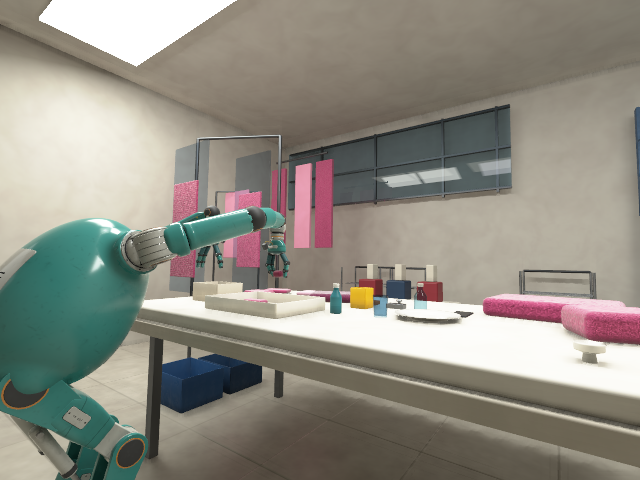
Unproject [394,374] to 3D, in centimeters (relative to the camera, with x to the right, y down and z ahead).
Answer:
(19.0, 34.3, 85.1)

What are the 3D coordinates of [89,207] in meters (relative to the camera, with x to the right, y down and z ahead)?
(-2.513, -0.354, 3.639)

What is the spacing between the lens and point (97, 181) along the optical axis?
12.169 ft

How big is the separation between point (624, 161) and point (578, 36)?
1.380 metres

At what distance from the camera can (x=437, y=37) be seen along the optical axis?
3.176 metres

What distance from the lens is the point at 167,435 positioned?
1.914 m

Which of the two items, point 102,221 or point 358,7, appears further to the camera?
point 358,7

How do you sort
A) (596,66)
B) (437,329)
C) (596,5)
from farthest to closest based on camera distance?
(596,66) > (596,5) > (437,329)

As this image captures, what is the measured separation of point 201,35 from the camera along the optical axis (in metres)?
3.201

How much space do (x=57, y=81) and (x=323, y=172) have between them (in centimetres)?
300.1

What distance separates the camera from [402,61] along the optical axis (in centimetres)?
356.1

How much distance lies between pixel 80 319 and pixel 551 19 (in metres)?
3.977

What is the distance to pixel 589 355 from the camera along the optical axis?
0.773 m

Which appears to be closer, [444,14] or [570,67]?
[444,14]

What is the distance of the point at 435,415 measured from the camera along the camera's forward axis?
222.3 cm

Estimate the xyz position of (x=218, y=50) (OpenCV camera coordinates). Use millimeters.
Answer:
(-1042, -1945, 3425)

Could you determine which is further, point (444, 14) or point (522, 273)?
point (522, 273)

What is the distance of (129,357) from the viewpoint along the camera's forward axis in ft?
11.265

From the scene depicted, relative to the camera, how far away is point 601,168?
11.824 ft

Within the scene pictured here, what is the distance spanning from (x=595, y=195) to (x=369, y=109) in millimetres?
2864

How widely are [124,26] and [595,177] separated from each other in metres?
4.984

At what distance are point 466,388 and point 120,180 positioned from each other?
167.56 inches

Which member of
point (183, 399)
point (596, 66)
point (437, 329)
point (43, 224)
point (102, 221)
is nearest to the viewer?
point (102, 221)
